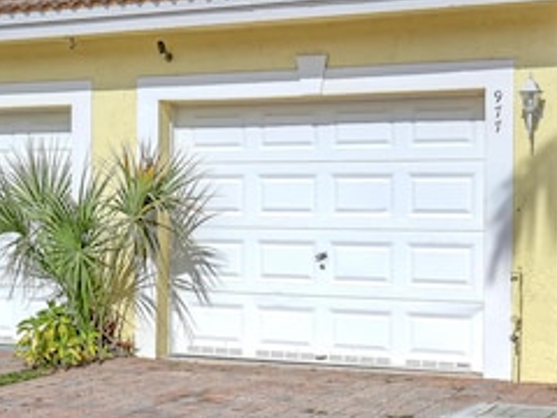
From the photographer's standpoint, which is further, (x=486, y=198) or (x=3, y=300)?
(x=3, y=300)

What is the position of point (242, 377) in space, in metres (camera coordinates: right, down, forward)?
(-0.31, 1.45, 10.70)

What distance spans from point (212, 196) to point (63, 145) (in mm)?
1683

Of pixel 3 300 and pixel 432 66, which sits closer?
pixel 432 66

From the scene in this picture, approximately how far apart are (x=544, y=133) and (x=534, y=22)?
915 millimetres

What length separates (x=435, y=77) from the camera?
10.7 m

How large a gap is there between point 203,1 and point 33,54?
2.20 metres

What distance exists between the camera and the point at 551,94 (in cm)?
1034

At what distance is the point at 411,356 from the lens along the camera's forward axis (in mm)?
10952

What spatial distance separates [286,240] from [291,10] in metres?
2.12

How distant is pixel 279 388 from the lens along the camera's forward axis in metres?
10.1

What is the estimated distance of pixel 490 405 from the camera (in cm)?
936

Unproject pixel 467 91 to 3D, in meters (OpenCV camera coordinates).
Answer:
(1.60, -0.99, 10.71)

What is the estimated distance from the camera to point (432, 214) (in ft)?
35.6

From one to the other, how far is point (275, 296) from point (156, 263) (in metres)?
1.17

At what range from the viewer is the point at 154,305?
11.7 m

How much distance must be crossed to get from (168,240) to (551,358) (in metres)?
3.69

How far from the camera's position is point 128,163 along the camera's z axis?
11510 mm

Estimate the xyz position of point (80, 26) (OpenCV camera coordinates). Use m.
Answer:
(-1.84, -1.69, 11.47)

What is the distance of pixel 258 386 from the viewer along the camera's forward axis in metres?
10.2
